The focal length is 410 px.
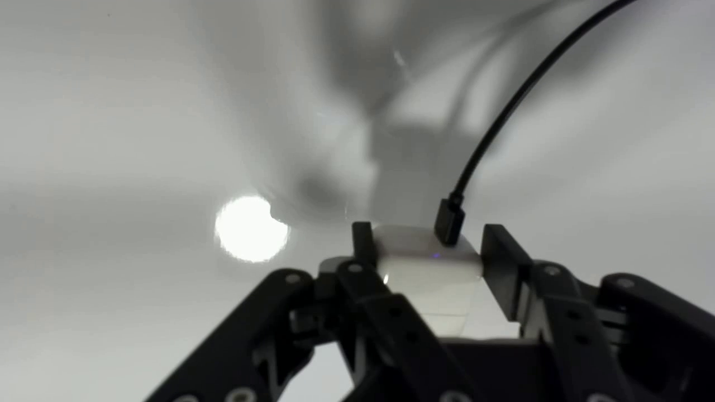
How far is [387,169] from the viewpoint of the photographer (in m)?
0.204

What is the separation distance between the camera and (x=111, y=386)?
26.1cm

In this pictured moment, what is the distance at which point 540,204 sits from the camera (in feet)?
0.720

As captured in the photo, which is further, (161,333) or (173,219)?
(161,333)

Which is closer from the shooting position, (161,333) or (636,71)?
(636,71)

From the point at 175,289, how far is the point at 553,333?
0.664 feet

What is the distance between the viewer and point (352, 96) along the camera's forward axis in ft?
0.612

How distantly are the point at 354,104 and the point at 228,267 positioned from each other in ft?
0.371

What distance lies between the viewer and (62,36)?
0.169 metres

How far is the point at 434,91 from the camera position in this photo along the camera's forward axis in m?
0.188

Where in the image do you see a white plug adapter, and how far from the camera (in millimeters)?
(430, 279), 159 millimeters

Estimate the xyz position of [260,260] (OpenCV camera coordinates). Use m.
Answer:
(-0.054, 0.031, 0.224)

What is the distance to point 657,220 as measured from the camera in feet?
0.754

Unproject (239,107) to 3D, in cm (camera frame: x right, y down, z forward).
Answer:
(-5.4, -4.3, 18.6)

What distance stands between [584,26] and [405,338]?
0.165 meters

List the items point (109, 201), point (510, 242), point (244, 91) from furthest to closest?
point (109, 201), point (244, 91), point (510, 242)

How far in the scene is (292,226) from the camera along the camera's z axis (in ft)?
0.707

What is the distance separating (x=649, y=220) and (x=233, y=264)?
9.15 inches

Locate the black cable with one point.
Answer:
(503,115)
